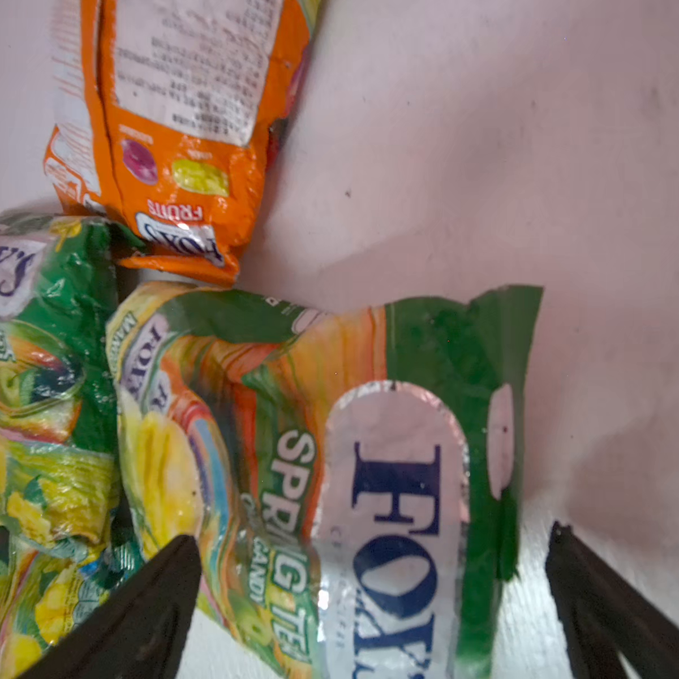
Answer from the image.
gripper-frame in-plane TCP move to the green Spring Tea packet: right: 0.00 m, up: 0.03 m
